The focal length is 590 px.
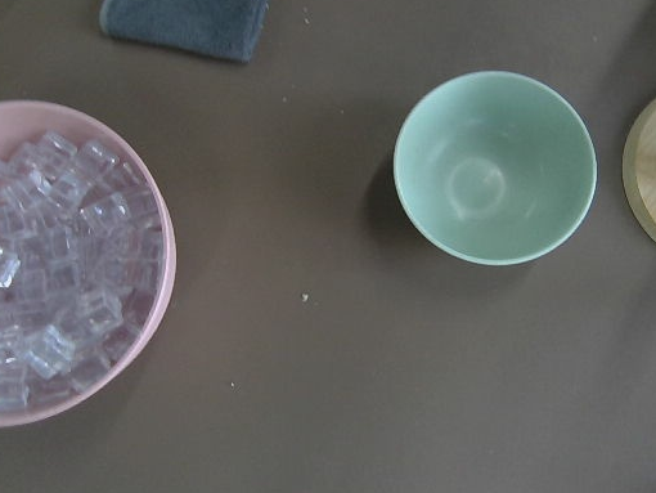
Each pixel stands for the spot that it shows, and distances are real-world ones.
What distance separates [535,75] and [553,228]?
135 mm

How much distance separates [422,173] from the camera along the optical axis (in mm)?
428

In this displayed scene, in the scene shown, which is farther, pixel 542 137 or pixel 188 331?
pixel 188 331

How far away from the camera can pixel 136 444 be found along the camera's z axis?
1.439ft

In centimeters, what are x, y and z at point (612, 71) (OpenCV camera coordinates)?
(22.1, -13.6, 45.1)

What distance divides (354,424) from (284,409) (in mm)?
51

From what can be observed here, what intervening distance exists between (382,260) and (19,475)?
305mm

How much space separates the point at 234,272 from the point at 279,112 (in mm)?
129

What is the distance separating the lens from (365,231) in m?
0.448

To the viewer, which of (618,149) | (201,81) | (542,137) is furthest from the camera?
(201,81)

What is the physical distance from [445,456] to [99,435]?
250mm

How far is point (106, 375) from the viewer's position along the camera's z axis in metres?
0.354

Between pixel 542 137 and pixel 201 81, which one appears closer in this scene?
pixel 542 137

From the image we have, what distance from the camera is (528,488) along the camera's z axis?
415mm

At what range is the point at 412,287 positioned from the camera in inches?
17.31

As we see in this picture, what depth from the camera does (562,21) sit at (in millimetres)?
459

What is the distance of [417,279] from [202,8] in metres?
0.270

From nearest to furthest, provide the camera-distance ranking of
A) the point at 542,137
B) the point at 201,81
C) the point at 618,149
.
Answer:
the point at 542,137 < the point at 618,149 < the point at 201,81

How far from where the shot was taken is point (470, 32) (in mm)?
463

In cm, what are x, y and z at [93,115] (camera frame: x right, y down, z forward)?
(-18.5, -10.3, 47.6)

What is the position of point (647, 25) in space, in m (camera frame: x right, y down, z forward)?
(0.251, -0.174, 0.454)

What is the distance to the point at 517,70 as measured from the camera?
0.456 metres
